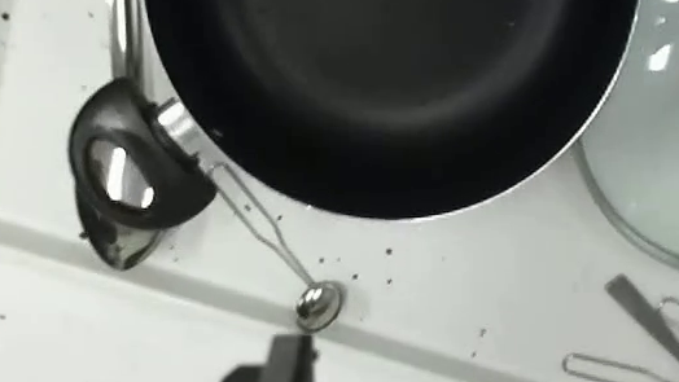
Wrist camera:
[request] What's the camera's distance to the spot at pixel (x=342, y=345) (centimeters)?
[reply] 65.9 centimeters
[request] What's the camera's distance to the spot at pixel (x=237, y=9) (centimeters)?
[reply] 59.2 centimeters
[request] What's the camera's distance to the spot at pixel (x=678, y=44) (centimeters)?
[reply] 57.4 centimeters
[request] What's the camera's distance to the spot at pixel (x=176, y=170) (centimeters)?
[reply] 52.6 centimeters
